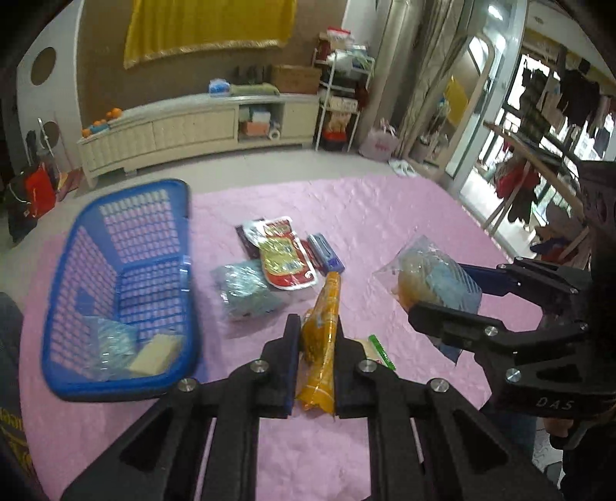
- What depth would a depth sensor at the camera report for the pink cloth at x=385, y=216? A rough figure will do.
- Approximately 46 centimeters.
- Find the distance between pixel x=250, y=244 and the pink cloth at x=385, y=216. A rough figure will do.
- Approximately 27 centimeters.
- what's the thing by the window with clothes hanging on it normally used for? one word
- drying
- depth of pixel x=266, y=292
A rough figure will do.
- Approximately 28 centimeters.
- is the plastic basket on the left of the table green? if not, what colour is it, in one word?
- blue
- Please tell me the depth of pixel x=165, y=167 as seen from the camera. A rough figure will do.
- Approximately 121 centimeters.
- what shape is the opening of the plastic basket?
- it's a rectangle with rounded corners.
